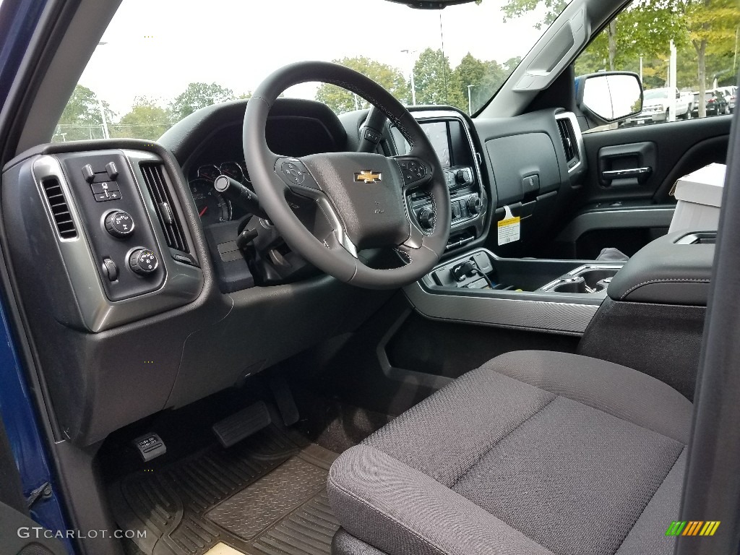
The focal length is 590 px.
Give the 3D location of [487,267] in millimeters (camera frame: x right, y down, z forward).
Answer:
(406, -36, 2031)

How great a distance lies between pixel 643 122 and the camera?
2.61 meters

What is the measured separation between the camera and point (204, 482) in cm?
171

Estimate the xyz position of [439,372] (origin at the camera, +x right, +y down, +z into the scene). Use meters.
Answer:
(0.20, 0.28, 1.72)

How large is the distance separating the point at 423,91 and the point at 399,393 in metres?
1.03

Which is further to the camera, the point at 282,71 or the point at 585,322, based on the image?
the point at 585,322

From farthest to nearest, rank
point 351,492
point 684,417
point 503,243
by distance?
point 503,243
point 684,417
point 351,492

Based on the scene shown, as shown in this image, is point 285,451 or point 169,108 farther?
point 285,451

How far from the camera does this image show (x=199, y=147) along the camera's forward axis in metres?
1.32

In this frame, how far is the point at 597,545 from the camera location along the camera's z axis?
0.76 metres

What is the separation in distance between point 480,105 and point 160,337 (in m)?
1.94

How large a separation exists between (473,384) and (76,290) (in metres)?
0.74

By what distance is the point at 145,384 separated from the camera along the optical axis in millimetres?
1199

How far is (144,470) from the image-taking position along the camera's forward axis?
168 centimetres

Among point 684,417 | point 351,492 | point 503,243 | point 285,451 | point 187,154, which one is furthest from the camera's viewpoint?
point 503,243

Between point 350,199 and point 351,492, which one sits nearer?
point 351,492

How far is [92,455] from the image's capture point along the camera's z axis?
1.27 meters

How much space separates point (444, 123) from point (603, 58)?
40.4 inches

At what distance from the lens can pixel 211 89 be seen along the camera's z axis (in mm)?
1441

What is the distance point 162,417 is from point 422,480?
107 cm

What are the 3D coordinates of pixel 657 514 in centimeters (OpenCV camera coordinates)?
(40, 32, 81)

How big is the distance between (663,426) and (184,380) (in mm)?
963

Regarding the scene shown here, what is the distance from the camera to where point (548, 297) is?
1.49 meters
